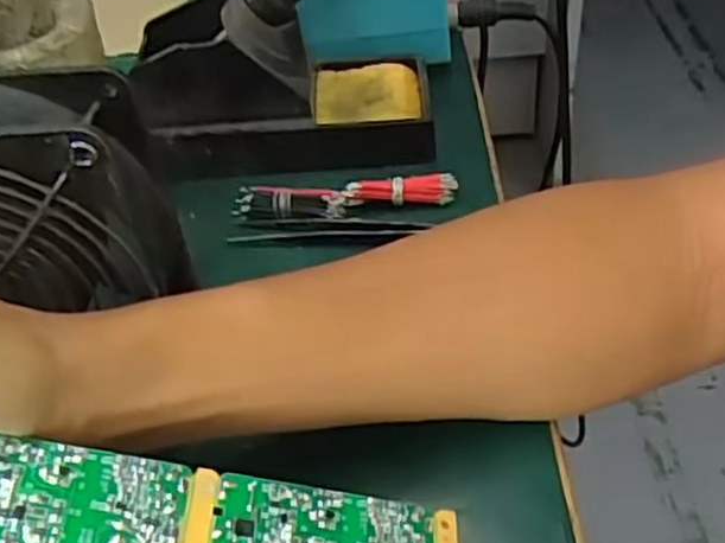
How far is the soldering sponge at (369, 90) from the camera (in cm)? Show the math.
Edges: (314, 97), (424, 90)
Actual span: about 5.9 cm
Span in pixels = sqrt((424 - 314)^2 + (97 - 90)^2) = 110 px
Focal length: about 810 px
Depth = focal length * actual span / span in pixels = 810 * 5.9 / 110 = 43.4 cm
